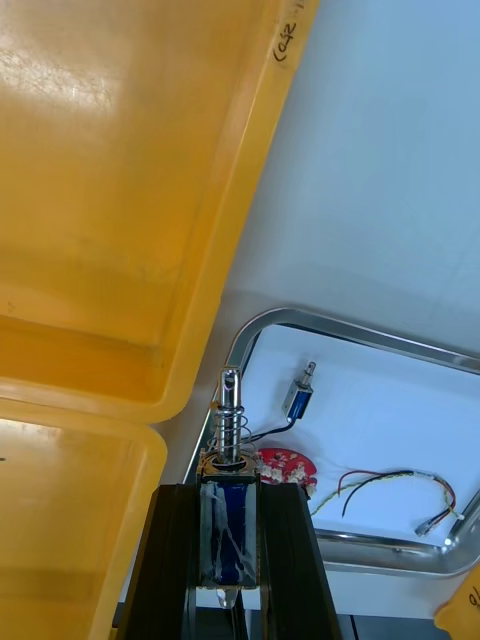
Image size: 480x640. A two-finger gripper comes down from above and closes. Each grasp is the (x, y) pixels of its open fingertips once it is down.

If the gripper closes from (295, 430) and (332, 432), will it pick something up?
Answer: No

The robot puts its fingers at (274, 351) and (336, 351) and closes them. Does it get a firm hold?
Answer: No

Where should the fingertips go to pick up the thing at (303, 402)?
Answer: [[276, 389], [316, 398]]

